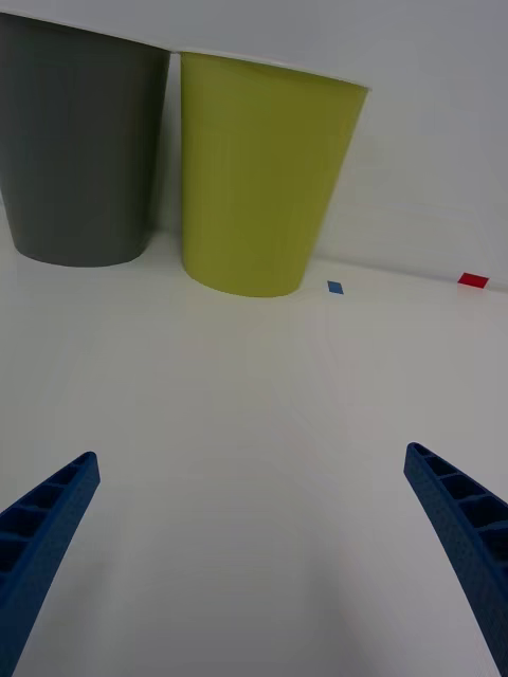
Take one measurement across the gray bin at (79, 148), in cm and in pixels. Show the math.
True size ≈ 22.8 cm
Edges: (64, 264), (85, 31)
Size in pixels = √((85 − 64)² + (264 − 31)²) = 234 px
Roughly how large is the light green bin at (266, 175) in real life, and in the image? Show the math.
True size ≈ 22.9 cm
Edges: (234, 294), (275, 67)
Size in pixels = √((275 − 234)² + (294 − 67)²) = 231 px
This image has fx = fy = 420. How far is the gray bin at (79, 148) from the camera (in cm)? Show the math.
Distance = focal length × true size ÷ size in pixels = 420 × 22.8 ÷ 234 = 40.9 cm
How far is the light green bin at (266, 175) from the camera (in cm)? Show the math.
Distance = focal length × true size ÷ size in pixels = 420 × 22.9 ÷ 231 = 41.6 cm
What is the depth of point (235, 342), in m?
0.400
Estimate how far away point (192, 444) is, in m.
0.280
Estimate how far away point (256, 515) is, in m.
0.242
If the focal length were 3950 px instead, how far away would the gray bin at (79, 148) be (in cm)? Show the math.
Distance = focal length × true size ÷ size in pixels = 3950 × 22.8 ÷ 234 = 384.9 cm
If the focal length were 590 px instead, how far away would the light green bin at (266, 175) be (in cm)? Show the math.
Distance = focal length × true size ÷ size in pixels = 590 × 22.9 ÷ 231 = 58.5 cm
